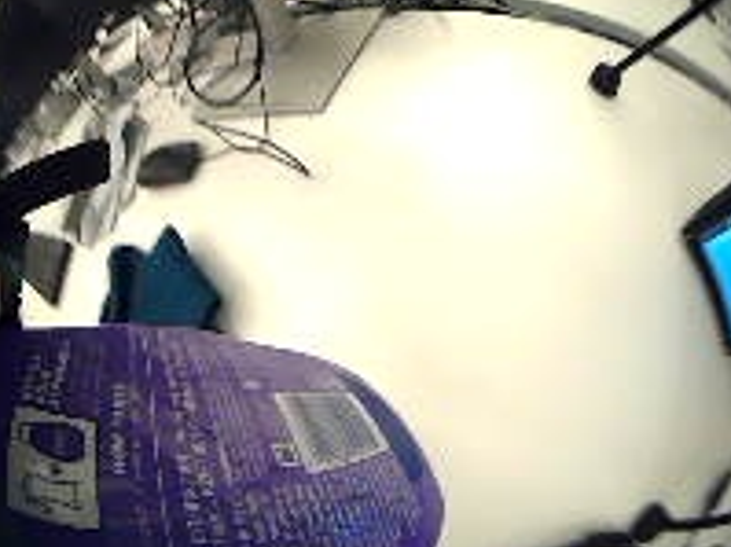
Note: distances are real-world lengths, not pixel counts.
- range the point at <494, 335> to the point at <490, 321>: 0.4 inches
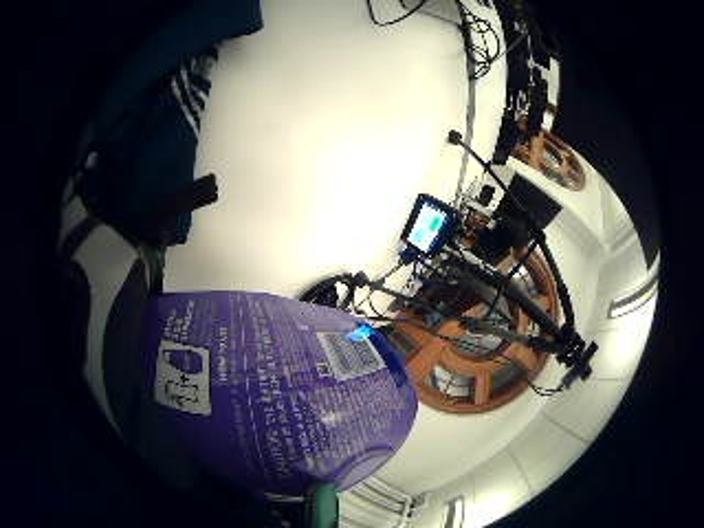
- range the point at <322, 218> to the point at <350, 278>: 6.2 inches
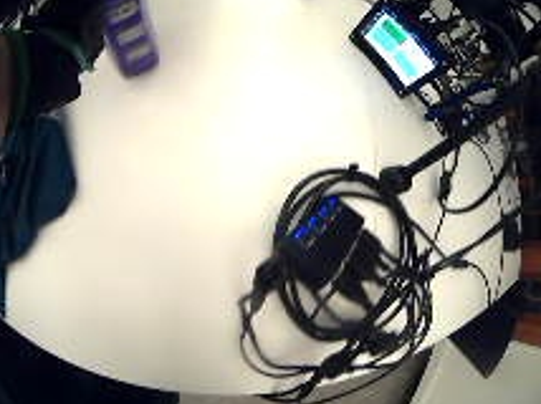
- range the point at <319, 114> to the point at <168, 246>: 7.8 inches
